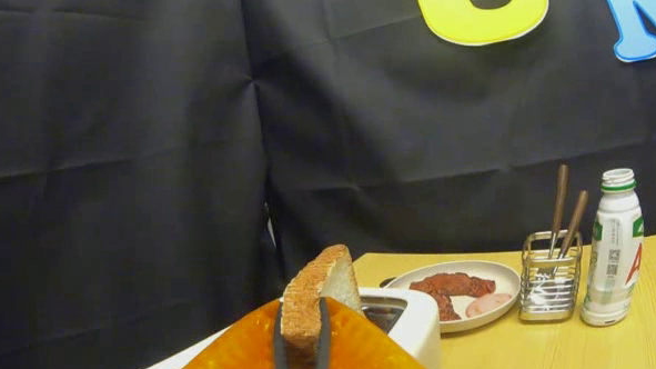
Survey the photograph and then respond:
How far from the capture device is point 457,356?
34.9cm

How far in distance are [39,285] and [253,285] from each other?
51.3 cm

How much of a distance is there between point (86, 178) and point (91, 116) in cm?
13.8

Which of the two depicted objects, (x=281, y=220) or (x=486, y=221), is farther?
(x=281, y=220)

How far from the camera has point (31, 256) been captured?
0.473 metres

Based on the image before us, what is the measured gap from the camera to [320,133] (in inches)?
32.72

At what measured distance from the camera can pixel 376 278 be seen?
63.8 centimetres

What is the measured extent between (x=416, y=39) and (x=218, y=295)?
0.777m

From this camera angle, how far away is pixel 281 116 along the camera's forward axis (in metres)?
0.877

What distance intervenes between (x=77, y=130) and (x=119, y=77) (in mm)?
157

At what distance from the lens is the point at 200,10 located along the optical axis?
30.07 inches

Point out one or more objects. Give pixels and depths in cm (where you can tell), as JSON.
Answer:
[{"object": "wooden table", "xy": [583, 363]}, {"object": "white toaster", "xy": [409, 320], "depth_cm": 18.6}, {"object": "white bottle", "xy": [611, 248]}, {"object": "orange ribbed plate", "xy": [379, 363]}]

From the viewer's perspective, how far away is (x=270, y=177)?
3.045ft

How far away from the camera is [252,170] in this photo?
882mm

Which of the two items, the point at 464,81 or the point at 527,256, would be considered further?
the point at 464,81

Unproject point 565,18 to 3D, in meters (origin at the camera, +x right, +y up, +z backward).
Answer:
(0.467, 0.349, -0.517)

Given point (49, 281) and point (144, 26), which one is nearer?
point (49, 281)

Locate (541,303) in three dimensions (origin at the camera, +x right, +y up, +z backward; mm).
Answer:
(261, -172, -367)
